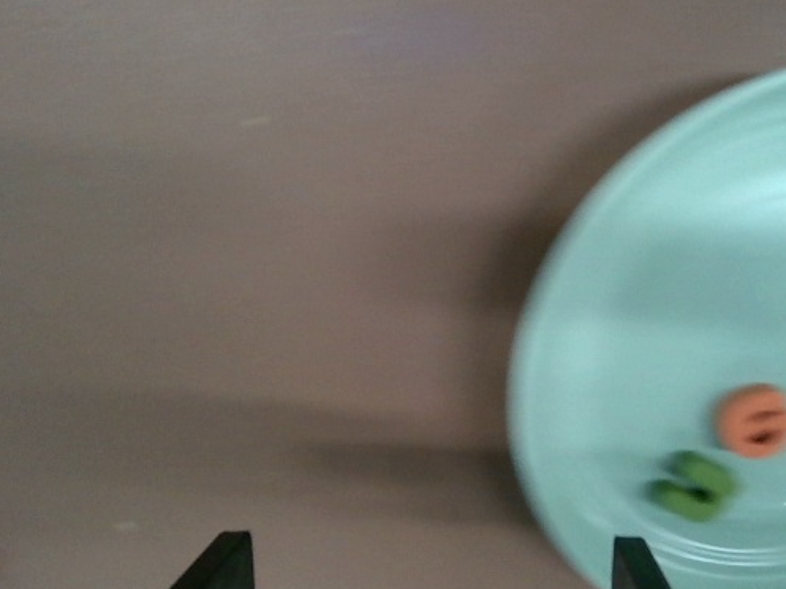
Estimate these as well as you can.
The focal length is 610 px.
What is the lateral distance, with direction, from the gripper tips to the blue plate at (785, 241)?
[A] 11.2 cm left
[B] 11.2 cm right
B
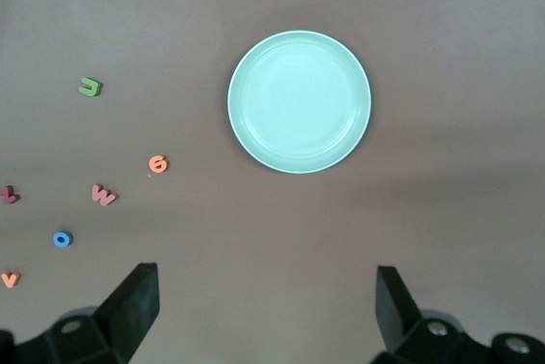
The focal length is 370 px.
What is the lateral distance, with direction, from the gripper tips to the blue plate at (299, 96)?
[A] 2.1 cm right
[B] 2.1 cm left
A
